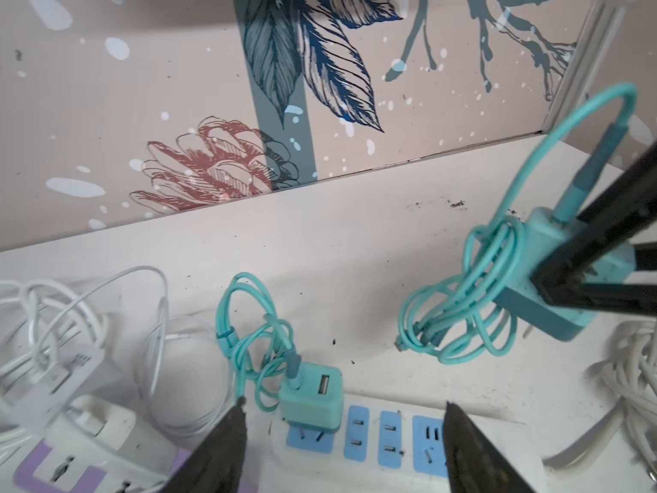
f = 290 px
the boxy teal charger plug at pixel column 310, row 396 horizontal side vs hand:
left
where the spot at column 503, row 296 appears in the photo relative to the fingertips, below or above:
above
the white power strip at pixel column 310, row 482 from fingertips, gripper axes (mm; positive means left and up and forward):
[+23, -152, +57]
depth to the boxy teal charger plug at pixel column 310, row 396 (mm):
184
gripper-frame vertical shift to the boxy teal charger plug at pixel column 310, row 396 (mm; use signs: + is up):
-72
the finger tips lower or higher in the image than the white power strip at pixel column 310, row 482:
higher
